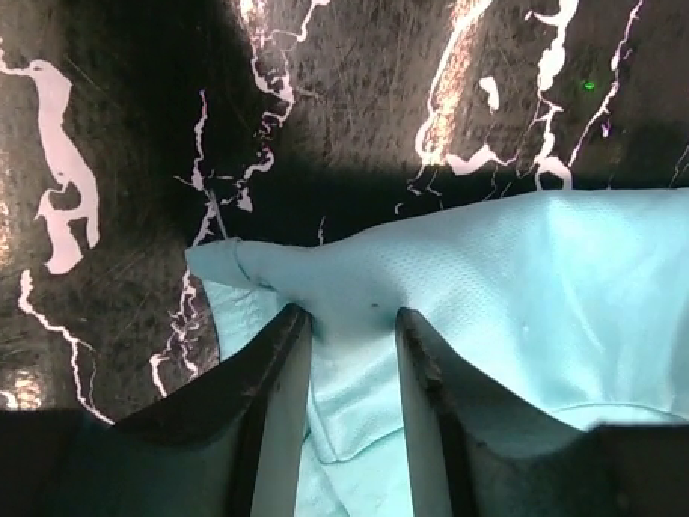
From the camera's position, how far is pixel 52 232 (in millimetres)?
140

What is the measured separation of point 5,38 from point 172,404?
0.08 meters

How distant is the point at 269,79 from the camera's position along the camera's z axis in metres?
0.14

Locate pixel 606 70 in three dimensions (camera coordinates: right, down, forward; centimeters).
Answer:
(7.7, -5.6, 16.9)

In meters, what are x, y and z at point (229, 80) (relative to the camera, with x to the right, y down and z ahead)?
(-0.026, -0.041, 0.134)

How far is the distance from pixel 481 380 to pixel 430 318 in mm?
76

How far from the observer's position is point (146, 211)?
0.14 meters

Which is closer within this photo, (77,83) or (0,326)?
(77,83)

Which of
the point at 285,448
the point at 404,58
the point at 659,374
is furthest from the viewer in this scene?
the point at 659,374

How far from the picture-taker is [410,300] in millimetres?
165

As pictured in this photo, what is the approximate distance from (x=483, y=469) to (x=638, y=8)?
0.16 metres

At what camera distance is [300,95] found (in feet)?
0.47

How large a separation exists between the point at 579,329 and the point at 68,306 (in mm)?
170

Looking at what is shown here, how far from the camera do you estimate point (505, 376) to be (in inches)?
8.10

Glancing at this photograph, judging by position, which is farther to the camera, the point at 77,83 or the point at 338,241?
the point at 338,241

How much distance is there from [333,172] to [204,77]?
0.04 m

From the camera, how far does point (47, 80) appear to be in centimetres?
12.2

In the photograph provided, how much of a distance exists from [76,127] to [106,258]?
0.04m

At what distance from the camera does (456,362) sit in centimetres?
10.3

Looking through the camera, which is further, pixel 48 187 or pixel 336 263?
pixel 336 263

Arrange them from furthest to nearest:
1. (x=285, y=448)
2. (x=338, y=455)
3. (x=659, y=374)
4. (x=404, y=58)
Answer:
(x=659, y=374) > (x=338, y=455) > (x=404, y=58) > (x=285, y=448)

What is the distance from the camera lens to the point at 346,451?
20.5 cm

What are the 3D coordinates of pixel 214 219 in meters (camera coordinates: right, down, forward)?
(-0.034, -0.010, 0.153)
